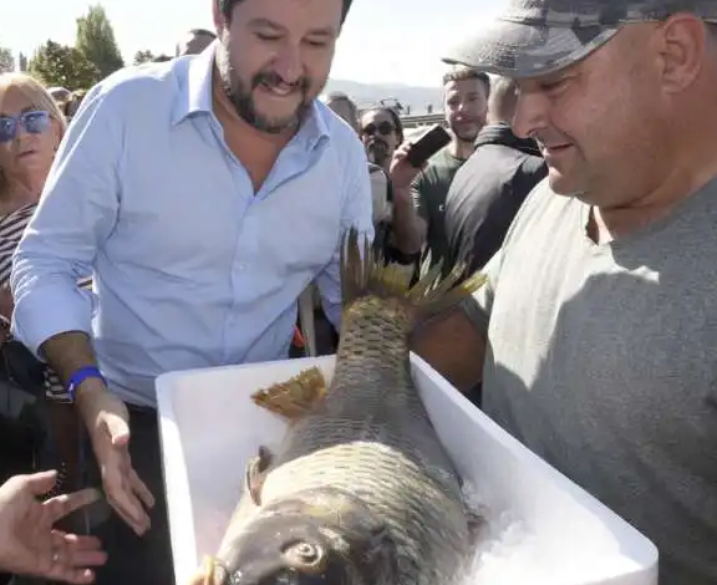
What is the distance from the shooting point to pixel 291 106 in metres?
2.36

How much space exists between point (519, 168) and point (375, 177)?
1.12 m

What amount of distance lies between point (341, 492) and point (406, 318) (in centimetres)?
90

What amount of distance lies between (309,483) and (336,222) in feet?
4.14

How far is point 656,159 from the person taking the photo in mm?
1546

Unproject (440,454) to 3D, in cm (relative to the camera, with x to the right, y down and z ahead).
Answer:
(17, 33, 169)

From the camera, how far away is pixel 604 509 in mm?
1239

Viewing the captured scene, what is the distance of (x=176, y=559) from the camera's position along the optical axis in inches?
48.6

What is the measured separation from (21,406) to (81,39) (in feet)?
174

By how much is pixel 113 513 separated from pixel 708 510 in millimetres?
1520

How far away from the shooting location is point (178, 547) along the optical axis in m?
1.24

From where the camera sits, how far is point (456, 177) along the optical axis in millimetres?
4349

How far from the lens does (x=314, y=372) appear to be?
6.66ft

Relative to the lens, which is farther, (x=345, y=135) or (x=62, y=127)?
(x=62, y=127)

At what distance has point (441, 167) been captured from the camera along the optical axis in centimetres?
519

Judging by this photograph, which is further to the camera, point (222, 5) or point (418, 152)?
point (418, 152)

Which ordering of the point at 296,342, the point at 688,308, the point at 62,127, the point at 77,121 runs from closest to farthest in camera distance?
1. the point at 688,308
2. the point at 77,121
3. the point at 296,342
4. the point at 62,127

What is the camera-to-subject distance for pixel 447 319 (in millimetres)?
2263

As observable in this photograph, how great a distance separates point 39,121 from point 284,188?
1946 millimetres

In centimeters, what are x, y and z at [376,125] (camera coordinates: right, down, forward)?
(14, -127, 620)

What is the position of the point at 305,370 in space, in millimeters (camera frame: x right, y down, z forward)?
(-131, 193, 2039)

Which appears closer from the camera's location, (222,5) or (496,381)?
(496,381)

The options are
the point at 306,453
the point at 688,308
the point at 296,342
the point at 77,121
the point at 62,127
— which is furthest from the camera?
the point at 62,127
